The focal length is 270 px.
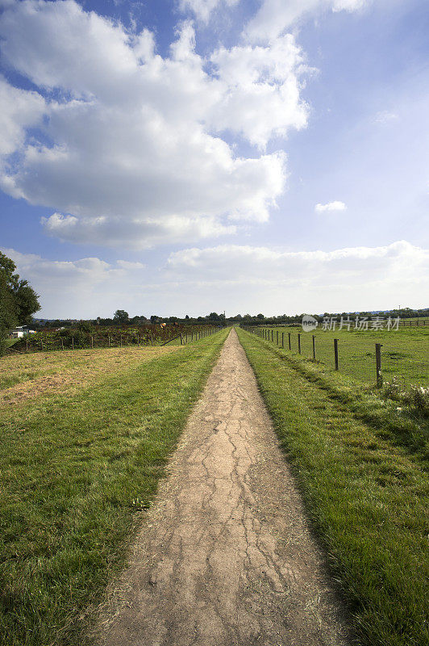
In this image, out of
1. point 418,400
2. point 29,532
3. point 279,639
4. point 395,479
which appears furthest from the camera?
point 418,400

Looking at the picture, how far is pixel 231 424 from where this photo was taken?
6.13 meters

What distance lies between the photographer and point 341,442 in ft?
16.2

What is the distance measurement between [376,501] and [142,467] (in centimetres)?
326

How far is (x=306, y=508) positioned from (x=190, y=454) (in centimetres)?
215

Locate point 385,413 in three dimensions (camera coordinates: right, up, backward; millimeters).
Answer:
(3670, -1952, -5867)

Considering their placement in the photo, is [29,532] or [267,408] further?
[267,408]

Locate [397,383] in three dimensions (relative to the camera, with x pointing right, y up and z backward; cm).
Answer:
(504, -165, -750)

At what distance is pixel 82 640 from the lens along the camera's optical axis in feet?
6.38

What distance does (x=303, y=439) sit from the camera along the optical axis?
506cm

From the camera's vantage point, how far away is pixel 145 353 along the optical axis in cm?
2344

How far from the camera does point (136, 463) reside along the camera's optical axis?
445 centimetres

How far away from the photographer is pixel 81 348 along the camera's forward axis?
108 ft

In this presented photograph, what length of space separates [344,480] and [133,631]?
2925 mm

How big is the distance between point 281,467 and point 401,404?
3.91m

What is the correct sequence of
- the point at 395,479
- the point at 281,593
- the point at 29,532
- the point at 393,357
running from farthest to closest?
the point at 393,357, the point at 395,479, the point at 29,532, the point at 281,593

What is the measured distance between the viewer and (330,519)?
2984 mm

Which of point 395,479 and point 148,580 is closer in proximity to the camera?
point 148,580

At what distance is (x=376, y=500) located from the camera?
10.8 feet

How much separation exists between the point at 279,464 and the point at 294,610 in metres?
2.30

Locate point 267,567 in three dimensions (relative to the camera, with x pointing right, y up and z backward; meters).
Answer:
(0.49, -2.25, -2.51)

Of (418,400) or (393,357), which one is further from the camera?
(393,357)

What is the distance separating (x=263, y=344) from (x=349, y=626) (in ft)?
79.6
